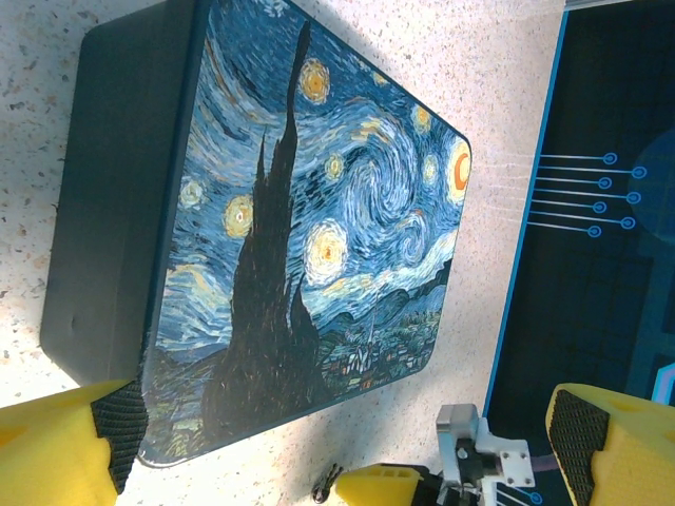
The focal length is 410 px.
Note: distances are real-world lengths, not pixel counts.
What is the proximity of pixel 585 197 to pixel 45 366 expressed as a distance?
0.696 m

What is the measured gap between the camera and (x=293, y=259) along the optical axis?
130 mm

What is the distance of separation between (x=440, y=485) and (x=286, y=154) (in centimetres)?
27.7

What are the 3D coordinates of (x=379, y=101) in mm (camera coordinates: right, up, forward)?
(15, 55, 149)

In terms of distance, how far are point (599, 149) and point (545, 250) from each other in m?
0.171

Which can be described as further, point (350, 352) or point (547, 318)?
point (547, 318)

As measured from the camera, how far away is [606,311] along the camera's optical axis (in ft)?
1.971

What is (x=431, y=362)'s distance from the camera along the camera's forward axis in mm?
433

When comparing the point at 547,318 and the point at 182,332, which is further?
the point at 547,318

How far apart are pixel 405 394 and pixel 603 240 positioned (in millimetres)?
424

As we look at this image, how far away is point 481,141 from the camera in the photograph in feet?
1.424

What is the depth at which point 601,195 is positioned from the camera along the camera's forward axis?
614 millimetres

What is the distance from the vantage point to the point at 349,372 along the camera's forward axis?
16.7 centimetres

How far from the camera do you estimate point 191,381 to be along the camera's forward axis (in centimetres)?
10.8

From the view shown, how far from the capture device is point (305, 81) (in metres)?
0.119

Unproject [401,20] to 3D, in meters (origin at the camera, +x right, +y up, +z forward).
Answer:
(0.044, 0.160, 0.281)

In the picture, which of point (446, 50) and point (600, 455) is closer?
point (600, 455)

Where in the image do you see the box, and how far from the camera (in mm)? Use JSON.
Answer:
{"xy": [306, 232], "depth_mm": 132}
